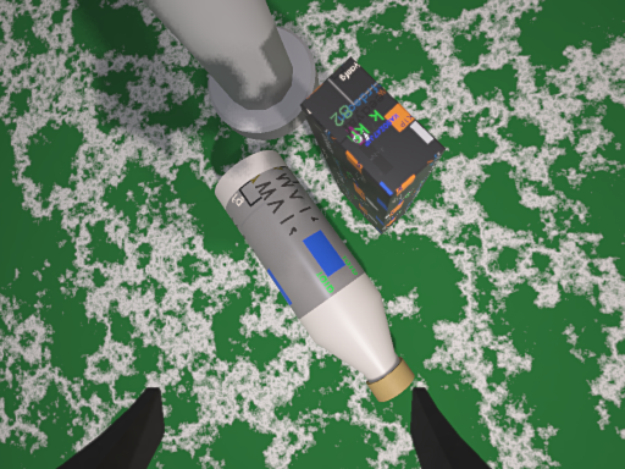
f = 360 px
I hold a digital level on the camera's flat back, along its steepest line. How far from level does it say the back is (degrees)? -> 11
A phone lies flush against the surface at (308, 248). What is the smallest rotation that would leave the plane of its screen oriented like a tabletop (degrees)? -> 18
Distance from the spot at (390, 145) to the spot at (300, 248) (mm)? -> 119
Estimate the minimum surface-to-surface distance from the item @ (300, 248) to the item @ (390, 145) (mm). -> 21
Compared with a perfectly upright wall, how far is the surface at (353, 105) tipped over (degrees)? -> 90
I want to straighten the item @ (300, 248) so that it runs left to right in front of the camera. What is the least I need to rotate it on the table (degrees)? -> 55
